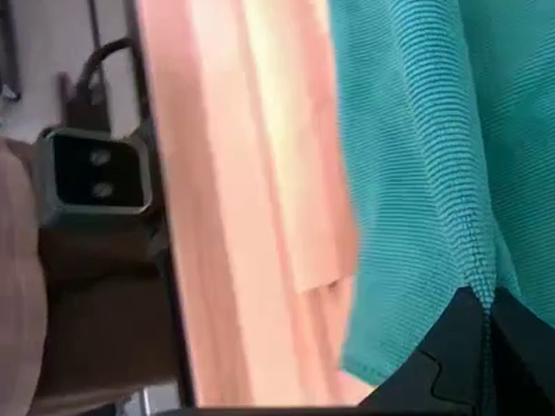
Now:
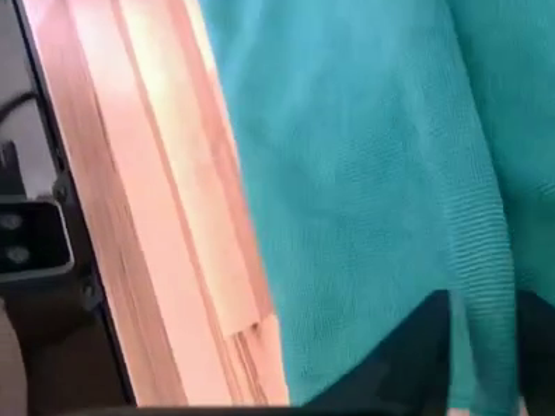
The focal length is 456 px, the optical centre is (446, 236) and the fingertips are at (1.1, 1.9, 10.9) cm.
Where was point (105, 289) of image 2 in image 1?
[173, 237]
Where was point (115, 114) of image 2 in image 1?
[214, 71]
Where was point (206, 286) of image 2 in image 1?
[285, 242]
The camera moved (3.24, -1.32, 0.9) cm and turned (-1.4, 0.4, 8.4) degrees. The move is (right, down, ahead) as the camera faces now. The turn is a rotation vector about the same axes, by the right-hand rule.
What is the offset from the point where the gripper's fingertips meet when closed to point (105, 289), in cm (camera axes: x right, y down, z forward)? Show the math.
Match in image 1: (173, 237)
Lens distortion: small
Without the rotation = (173, 237) rotated by (1.4, -0.4, -8.4) degrees = (171, 266)
Disparity in x = 171 − 105 = 66 px
Pixels from centre = 171 − 446 = -275 px
Depth = (focal length × move right − pixels from centre × move ahead) ÷ disparity = (456 × 3.24 − (-275) × 0.9) ÷ 66 = (1477.44 − (-247.5)) ÷ 66 = 1724.94 ÷ 66 = 26.1 cm
Right of the camera ≈ -19.8 cm
Down from the camera ≈ 3.1 cm
Offset = (right, down, depth) − fingertips = (-19.8, 3.1, 26.1) − (1.1, 1.9, 10.9) = (-20.9, 1.2, 15.2) cm
If I closed now, would that point be between the fingertips? no
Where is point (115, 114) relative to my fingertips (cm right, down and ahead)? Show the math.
Match in image 1: (214, 71)
Lens distortion: small
Without the rotation = (214, 71) rotated by (1.4, -0.4, -8.4) degrees = (185, 94)
Disparity in x = 185 − 115 = 70 px
Pixels from centre = 185 − 446 = -261 px
Depth = (focal length × move right − pixels from centre × move ahead) ÷ disparity = (456 × 3.24 − (-261) × 0.9) ÷ 70 = (1477.44 − (-234.9)) ÷ 70 = 1712.34 ÷ 70 = 24.5 cm
Right of the camera ≈ -18.0 cm
Down from the camera ≈ -6.7 cm
Offset = (right, down, depth) − fingertips = (-18.0, -6.7, 24.5) − (1.1, 1.9, 10.9) = (-19.1, -8.6, 13.6) cm
If I closed now, would that point be between the fingertips? no
